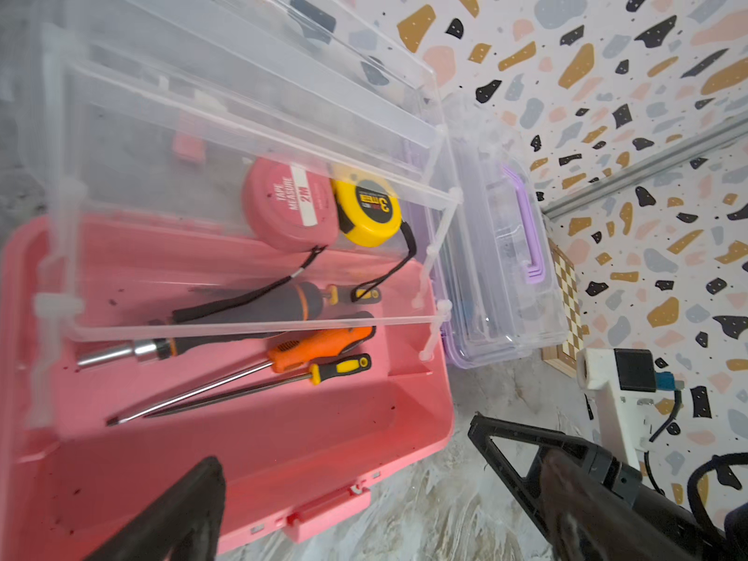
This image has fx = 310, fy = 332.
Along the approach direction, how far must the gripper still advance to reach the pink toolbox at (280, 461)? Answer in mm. ~100 mm
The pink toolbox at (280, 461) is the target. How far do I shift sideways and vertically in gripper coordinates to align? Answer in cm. 8.0 cm to the left / 13.1 cm down
